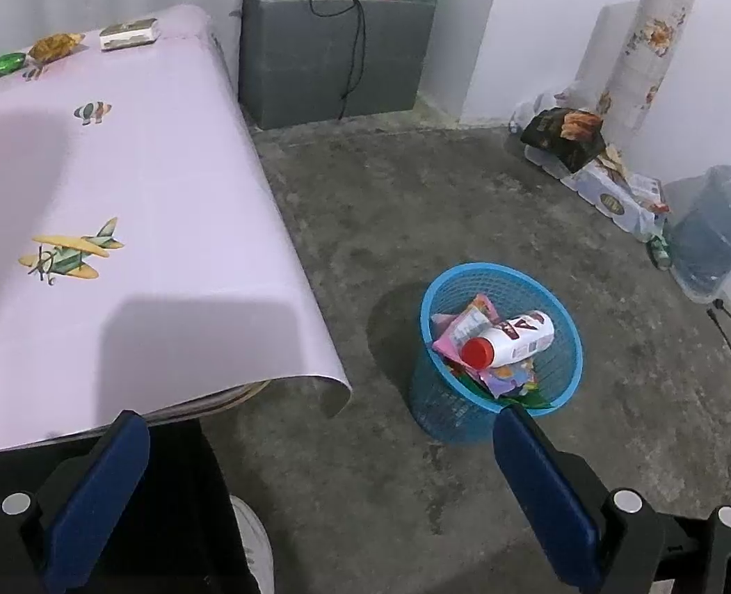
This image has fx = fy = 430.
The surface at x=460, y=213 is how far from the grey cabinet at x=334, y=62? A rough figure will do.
Around 558 mm
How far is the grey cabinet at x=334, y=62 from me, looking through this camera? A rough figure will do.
Around 1096 mm
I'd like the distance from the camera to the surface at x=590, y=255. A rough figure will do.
Around 1069 mm
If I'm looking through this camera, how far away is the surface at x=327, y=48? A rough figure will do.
Around 1049 mm
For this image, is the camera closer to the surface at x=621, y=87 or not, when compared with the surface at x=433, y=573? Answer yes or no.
No
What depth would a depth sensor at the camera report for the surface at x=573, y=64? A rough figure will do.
Around 1358 mm
